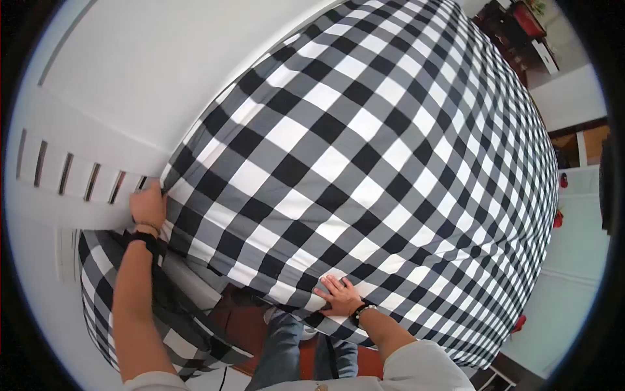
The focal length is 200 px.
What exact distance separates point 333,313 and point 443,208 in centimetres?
45.3

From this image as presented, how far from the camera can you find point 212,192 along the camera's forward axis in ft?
1.303

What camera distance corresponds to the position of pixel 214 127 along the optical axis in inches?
15.67

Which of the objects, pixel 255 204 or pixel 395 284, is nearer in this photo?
pixel 255 204

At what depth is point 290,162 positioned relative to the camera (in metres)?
0.402

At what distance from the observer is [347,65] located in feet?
1.402

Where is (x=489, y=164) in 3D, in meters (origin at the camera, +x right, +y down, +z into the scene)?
(0.645, -0.073, 0.504)

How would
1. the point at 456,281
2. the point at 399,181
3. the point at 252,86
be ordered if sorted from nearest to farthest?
the point at 252,86
the point at 399,181
the point at 456,281

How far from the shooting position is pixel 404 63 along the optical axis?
42.4cm

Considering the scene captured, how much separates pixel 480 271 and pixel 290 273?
0.714 metres

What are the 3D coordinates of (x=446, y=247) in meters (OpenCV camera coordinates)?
(0.422, 0.194, 0.495)

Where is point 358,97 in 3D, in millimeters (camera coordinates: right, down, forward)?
(108, -198, 415)

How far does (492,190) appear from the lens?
0.497 metres

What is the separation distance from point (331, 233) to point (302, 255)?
93mm

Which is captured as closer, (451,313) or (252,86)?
(252,86)

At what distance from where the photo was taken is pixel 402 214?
468 millimetres

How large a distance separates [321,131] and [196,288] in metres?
0.480

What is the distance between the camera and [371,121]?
1.367 feet

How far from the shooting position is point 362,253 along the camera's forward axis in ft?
1.638

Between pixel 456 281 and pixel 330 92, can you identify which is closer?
pixel 330 92

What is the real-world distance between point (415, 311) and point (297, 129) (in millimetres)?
660

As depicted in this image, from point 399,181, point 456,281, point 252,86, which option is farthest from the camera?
point 456,281

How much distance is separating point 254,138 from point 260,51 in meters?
0.264
